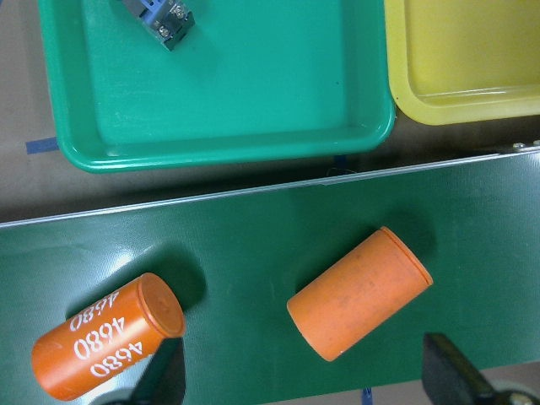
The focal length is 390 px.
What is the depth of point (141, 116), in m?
0.31
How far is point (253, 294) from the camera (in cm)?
26.7
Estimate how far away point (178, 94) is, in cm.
30.9
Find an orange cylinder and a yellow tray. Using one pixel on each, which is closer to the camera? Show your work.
Orange cylinder: pixel (121, 329), depth ≈ 23.2 cm
Yellow tray: pixel (464, 56), depth ≈ 31.4 cm
Comparison: 23.2 < 31.4
Closer to the camera: orange cylinder
